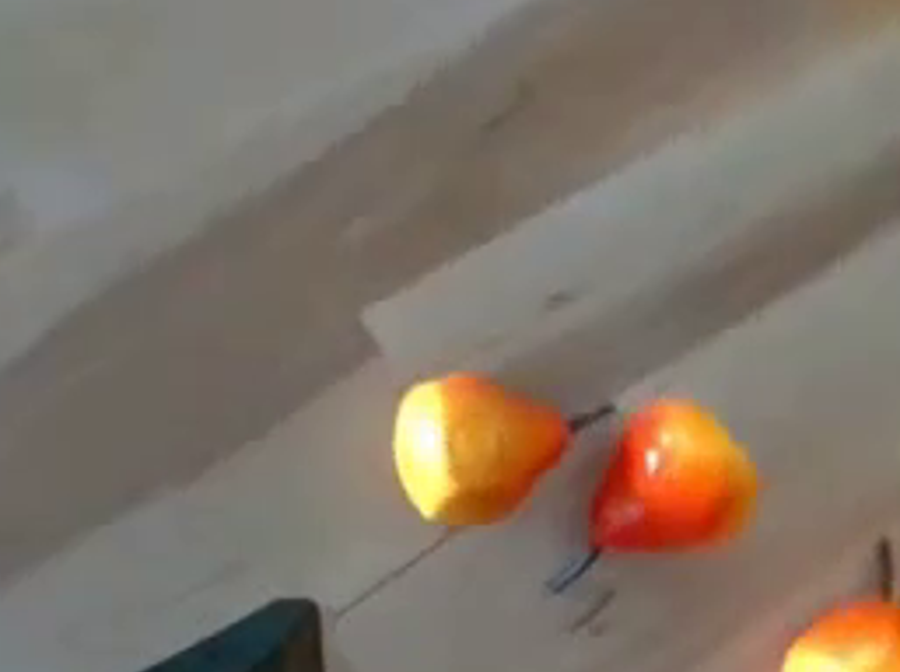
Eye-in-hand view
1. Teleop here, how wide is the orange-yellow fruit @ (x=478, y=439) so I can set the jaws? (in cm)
around 2.8 cm
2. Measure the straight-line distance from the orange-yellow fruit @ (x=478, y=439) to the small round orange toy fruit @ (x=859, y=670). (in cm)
around 9.2 cm
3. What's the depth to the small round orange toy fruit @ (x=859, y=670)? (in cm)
around 23.2 cm
